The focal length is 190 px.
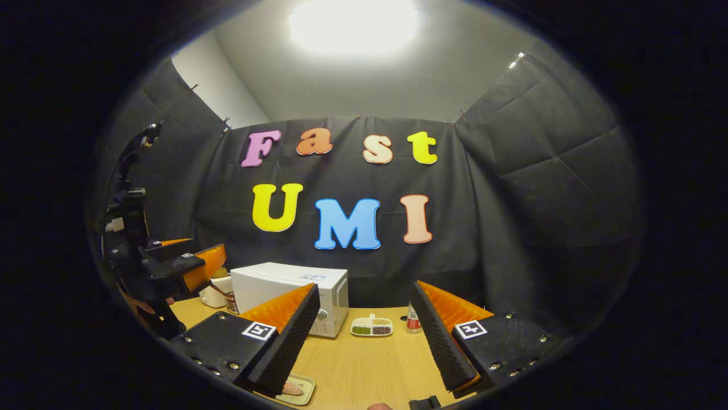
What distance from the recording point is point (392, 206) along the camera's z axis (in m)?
0.969

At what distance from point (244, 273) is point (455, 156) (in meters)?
1.266

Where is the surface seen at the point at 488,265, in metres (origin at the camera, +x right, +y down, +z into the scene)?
(0.586, 0.304, 0.678)

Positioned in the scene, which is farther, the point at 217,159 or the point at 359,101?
the point at 359,101

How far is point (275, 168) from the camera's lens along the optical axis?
103.3cm

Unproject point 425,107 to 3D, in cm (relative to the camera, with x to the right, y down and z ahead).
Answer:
(90.9, -172.1, 222.4)

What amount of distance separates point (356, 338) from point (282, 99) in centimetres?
315.9

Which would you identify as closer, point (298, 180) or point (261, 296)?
point (261, 296)

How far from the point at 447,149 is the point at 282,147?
3.584 ft

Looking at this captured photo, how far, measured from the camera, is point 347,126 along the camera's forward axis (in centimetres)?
113.3

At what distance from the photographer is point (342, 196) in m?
0.990

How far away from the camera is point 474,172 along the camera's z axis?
2.879ft

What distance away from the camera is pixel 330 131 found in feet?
3.669

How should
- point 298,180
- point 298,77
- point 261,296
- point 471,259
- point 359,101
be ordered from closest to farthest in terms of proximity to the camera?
point 261,296 < point 471,259 < point 298,180 < point 298,77 < point 359,101

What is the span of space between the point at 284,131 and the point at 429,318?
141.3cm

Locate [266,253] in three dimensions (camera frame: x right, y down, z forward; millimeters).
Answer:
(-566, 288, 908)

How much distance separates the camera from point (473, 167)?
0.891 m

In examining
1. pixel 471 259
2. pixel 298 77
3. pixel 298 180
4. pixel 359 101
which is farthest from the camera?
pixel 359 101

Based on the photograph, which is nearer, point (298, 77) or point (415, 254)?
point (415, 254)

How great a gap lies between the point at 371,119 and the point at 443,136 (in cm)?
53.3

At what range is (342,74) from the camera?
5.750ft

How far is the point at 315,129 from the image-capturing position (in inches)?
43.98

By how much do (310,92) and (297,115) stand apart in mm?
584
